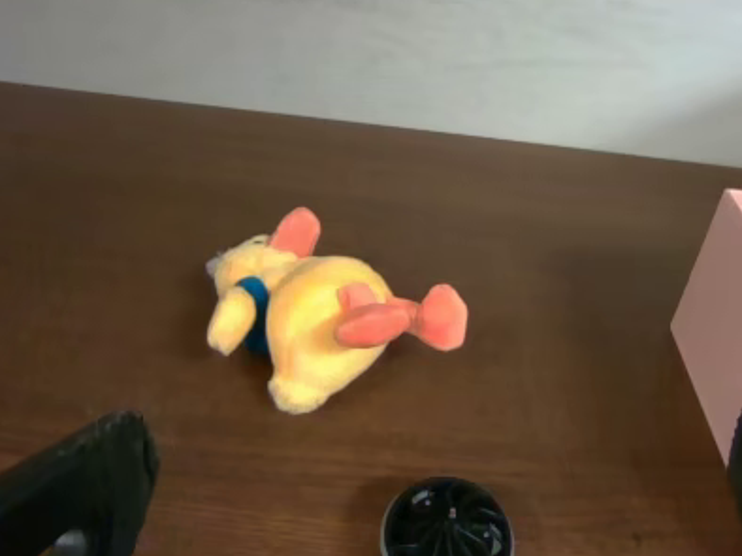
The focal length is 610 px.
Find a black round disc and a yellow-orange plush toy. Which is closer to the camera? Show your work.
Black round disc: at (447, 524), depth ≈ 23.9 cm
Yellow-orange plush toy: at (313, 313), depth ≈ 29.4 cm
Comparison: 23.9 < 29.4
Answer: black round disc
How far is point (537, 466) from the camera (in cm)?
29.4
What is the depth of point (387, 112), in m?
0.616
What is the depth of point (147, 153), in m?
0.521
